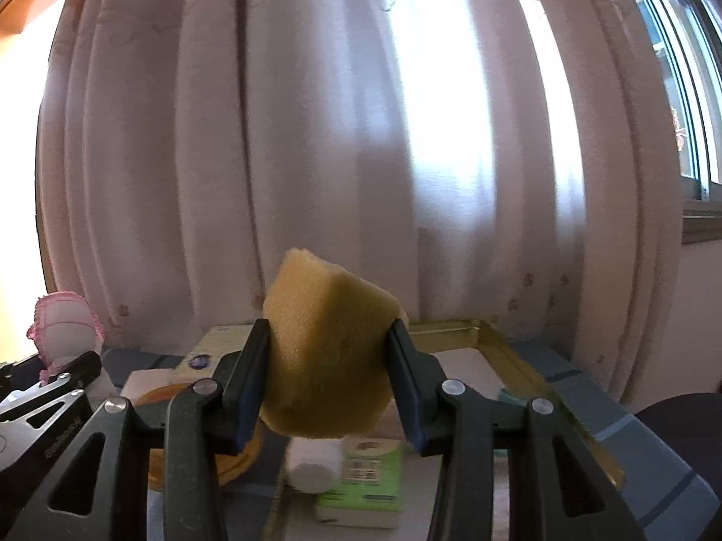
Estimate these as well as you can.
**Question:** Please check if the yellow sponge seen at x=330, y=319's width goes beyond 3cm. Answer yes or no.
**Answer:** Yes.

